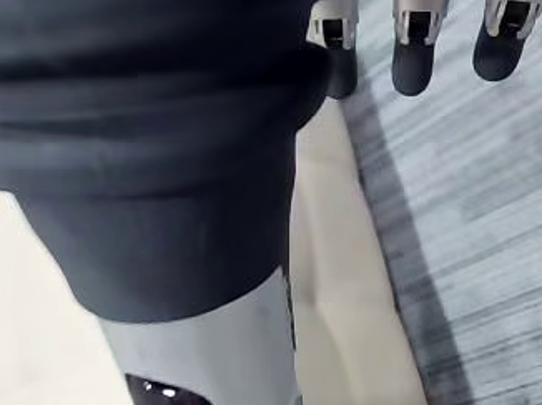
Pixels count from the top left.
What is the distance between the camera and the spot at pixel [271, 319]? 71 mm.
Find the distance between the spot at pixel [133, 48] and the camera. 49 mm.
Guess how far the spot at pixel [527, 218] is from the lens. 585 mm.
Range to the spot at pixel [281, 312]? 73 mm.
what is distance between the spot at pixel [326, 274] and the spot at pixel [220, 370] 582 mm.
If I drew a straight line from the spot at pixel [527, 218] to the spot at pixel [423, 120], how long would it be? 219 mm.
